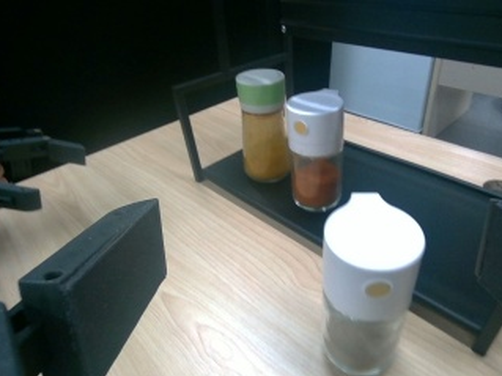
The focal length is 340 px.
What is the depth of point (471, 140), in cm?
189.9
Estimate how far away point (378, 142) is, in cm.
59.0
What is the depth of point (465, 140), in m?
1.904
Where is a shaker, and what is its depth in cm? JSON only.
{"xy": [370, 283], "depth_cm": 19.3}
